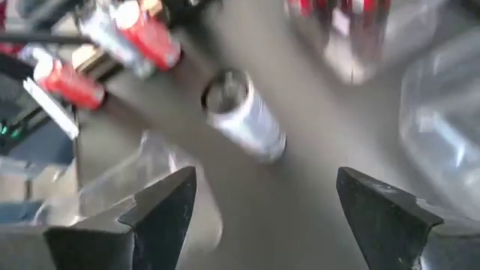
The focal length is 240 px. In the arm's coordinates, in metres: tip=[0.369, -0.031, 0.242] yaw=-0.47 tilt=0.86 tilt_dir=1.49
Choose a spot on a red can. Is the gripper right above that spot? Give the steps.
Red can: pixel (145, 31)
Spot straight below the gripper: (328, 220)
Offset right in the image ≈ -0.261 m
Offset up in the image ≈ 0.327 m
Image right, in the arm's axes = (cos(yaw), sin(yaw)) = (cos(-0.47), sin(-0.47)) = (0.892, -0.453)
Image up, in the arm's axes = (-sin(yaw), cos(yaw)) = (0.453, 0.892)
Move = offset right * image right + offset up * image up = -0.261 * (0.892, -0.453) + 0.327 * (0.453, 0.892) = (-0.085, 0.410) m
Goal = tip + move = (0.369, -0.031) + (-0.085, 0.410) = (0.284, 0.379) m
Distance to move = sqrt((-0.085)^2 + 0.410^2) = 0.419 m
Lined up (within 0.02 m)? 0.419 >= 0.02, so no
